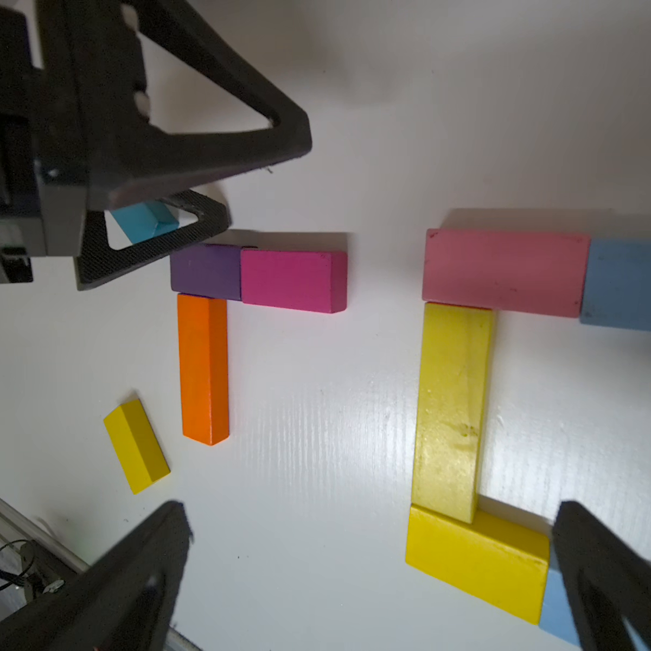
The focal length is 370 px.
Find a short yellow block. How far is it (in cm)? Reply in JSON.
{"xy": [131, 435], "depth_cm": 26.2}
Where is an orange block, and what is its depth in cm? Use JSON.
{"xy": [200, 313], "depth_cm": 21.7}
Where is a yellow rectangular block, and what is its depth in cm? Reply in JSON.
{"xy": [457, 329], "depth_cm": 15.2}
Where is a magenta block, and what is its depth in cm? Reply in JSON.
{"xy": [287, 279], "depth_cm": 18.2}
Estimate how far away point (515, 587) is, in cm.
15.3
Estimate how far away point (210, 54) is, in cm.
12.1
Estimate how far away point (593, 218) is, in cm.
13.7
